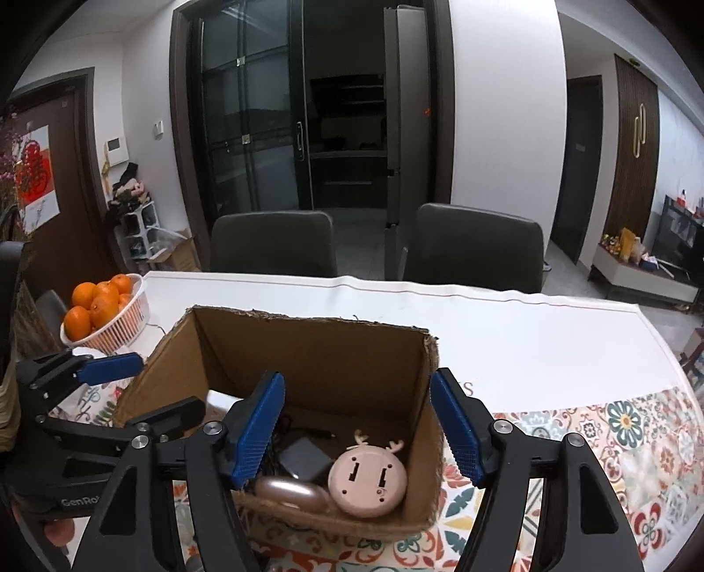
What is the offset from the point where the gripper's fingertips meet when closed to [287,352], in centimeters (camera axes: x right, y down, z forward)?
(-6.6, 1.0, 11.7)

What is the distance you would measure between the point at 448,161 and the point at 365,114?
218.1 cm

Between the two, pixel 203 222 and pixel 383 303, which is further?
pixel 203 222

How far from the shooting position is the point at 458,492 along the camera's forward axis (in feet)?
0.70

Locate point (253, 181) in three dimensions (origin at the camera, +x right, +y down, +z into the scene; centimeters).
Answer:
(-59.4, -70.6, 137.6)

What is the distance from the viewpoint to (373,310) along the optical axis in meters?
0.47

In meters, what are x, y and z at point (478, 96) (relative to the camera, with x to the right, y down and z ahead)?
(0.536, -0.910, 0.843)

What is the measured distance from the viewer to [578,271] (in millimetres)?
2020

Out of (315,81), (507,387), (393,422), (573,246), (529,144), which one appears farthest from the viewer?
(315,81)

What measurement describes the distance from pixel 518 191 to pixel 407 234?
70.2cm

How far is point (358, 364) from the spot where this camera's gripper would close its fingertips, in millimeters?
110

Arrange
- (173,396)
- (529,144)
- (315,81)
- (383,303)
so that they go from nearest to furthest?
(173,396)
(383,303)
(529,144)
(315,81)

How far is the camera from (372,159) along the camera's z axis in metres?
2.81

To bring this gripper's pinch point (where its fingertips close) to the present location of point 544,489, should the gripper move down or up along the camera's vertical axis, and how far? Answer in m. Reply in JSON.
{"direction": "down", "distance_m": 0.028}

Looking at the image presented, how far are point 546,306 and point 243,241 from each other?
723 millimetres

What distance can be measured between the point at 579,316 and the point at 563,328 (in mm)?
80

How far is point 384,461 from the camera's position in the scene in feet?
0.70

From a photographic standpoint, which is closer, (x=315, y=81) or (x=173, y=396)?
(x=173, y=396)

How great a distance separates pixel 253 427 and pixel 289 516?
0.223 ft

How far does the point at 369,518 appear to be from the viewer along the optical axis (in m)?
0.19

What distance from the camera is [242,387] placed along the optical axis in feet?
1.01

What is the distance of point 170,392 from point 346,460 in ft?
0.57

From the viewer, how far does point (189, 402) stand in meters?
0.12

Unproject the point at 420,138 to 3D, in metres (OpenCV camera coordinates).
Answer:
(0.336, -0.859, 1.203)

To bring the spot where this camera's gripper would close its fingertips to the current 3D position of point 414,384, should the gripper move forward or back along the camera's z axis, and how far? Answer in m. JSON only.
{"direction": "forward", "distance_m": 0.110}

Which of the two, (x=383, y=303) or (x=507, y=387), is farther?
(x=383, y=303)

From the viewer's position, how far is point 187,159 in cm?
124.4
